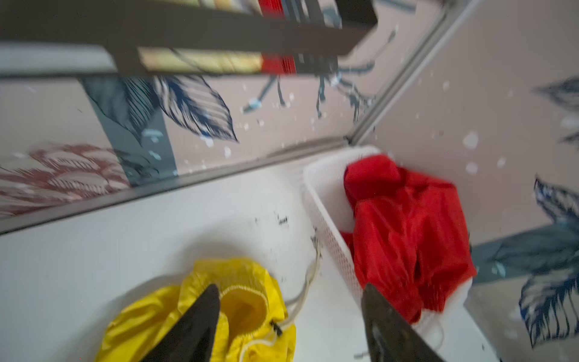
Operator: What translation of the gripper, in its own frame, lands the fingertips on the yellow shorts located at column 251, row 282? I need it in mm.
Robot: Left: 50 mm; down: 167 mm; forward: 135 mm
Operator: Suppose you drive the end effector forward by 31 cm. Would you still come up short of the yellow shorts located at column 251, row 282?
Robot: No
